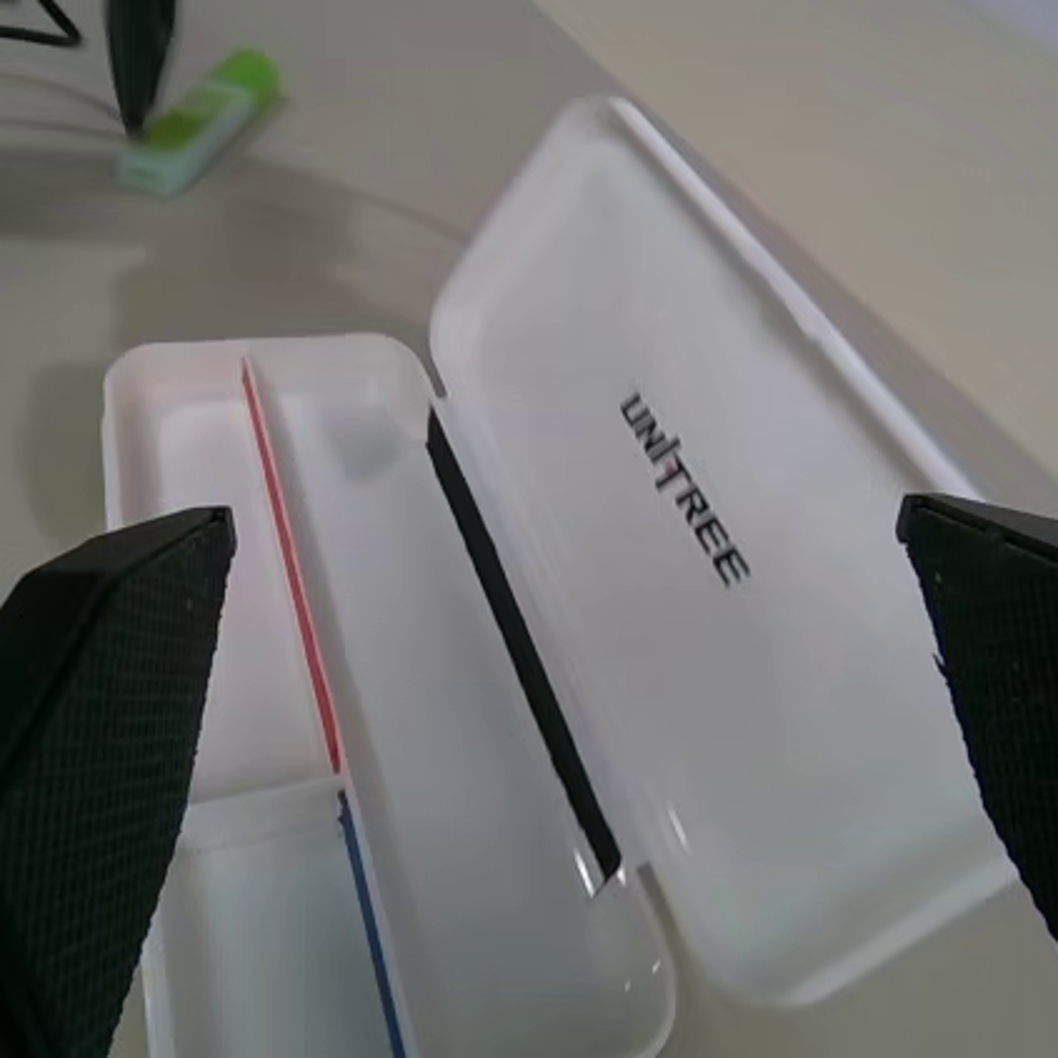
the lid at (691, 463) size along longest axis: 0.20 metres
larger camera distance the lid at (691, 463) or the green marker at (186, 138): The green marker
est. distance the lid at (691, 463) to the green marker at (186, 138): 0.25 metres
